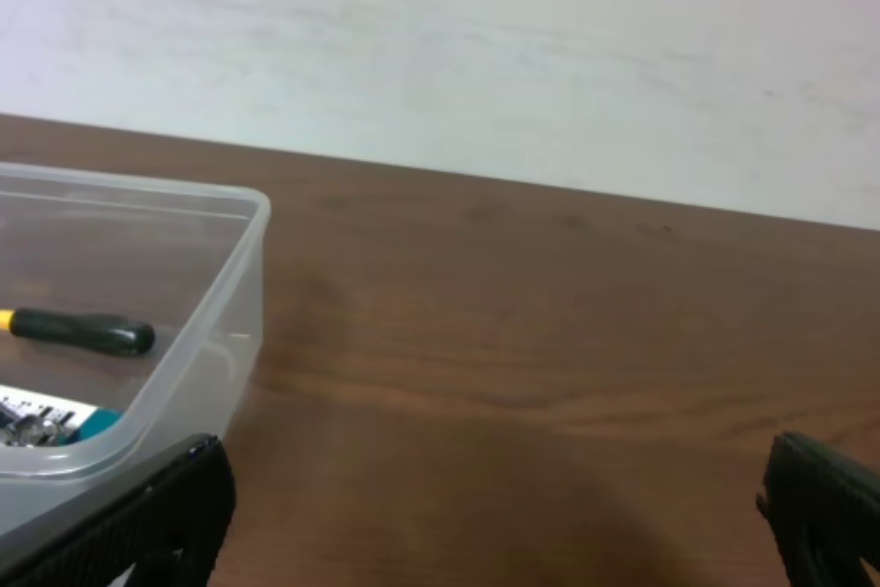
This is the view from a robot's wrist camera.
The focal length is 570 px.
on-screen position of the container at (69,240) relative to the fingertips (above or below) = above
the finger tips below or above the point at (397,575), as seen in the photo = above
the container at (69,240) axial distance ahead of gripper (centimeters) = 22.6
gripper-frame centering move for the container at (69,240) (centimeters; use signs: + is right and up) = (-24.0, -4.6)
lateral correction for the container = left
